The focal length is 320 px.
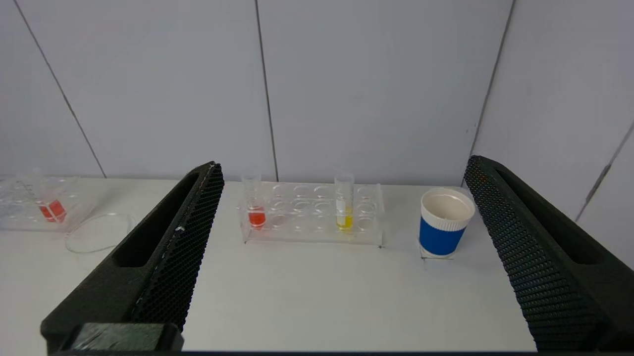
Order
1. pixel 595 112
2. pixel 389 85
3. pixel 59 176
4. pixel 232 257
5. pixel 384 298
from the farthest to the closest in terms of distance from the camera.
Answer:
pixel 59 176 → pixel 389 85 → pixel 232 257 → pixel 384 298 → pixel 595 112

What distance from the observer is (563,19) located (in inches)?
14.94

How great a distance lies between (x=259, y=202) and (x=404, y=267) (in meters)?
0.26

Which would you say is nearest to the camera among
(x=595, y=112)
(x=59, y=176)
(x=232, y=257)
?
(x=595, y=112)

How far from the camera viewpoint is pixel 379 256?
519 millimetres

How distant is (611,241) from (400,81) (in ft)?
1.22

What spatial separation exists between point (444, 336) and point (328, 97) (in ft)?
1.38

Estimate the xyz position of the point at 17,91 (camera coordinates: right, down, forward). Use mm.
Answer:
(-580, -174, 614)

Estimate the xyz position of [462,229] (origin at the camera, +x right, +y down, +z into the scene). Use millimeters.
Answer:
(209, 69, 471)

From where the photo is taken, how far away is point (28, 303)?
18.36 inches

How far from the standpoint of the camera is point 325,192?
0.63 m

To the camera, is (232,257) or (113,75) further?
(113,75)

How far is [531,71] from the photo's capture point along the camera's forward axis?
444 millimetres

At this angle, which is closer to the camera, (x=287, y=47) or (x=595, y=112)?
(x=595, y=112)

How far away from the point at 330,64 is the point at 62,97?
0.52 metres

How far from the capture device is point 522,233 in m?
0.09

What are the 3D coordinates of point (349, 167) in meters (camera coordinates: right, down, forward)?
(0.063, -0.031, 0.676)

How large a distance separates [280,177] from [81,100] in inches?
16.18

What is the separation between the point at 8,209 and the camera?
604 millimetres

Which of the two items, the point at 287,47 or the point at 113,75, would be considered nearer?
the point at 287,47

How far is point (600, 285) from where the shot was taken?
0.07m

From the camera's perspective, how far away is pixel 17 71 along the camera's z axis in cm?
58.9

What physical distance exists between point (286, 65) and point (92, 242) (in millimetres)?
431
